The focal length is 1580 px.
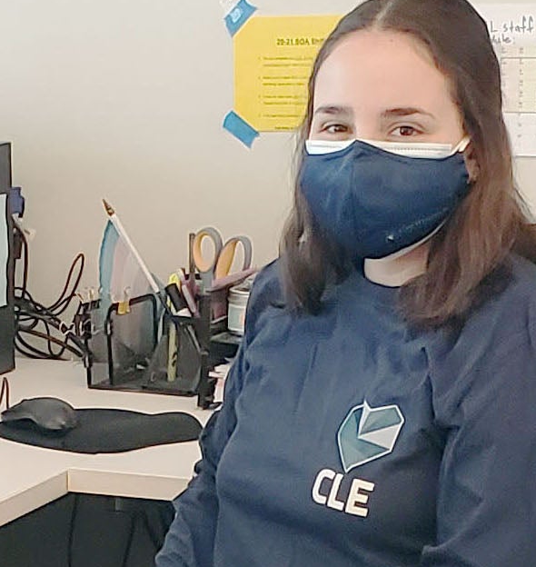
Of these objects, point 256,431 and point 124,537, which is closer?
point 256,431

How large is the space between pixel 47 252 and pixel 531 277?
116cm

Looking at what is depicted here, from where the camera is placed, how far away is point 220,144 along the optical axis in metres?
2.31

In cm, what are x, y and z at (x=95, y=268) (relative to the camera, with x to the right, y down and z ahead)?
(-26, -2, 241)

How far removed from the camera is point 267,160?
7.49 feet

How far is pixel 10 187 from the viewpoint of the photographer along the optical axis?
231cm

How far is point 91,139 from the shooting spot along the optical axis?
2380mm

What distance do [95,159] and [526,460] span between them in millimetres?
1221

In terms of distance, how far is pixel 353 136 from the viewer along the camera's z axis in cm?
149

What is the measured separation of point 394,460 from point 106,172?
1103 millimetres

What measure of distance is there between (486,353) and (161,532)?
1.11 m

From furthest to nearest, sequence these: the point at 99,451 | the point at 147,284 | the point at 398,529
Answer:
the point at 147,284 → the point at 99,451 → the point at 398,529

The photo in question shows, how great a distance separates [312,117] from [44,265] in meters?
0.98

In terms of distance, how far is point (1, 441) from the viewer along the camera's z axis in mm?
1917

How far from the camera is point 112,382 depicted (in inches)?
85.6

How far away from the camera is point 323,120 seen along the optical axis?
1.52m

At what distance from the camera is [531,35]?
83.6 inches

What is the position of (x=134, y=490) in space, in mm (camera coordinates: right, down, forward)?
(-150, 231, 1766)

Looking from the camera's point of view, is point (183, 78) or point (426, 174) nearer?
point (426, 174)

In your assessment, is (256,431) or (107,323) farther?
(107,323)

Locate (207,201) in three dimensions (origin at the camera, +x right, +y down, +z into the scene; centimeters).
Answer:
(-9, -12, 232)

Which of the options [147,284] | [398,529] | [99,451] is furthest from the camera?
[147,284]

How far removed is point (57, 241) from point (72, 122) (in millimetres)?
182
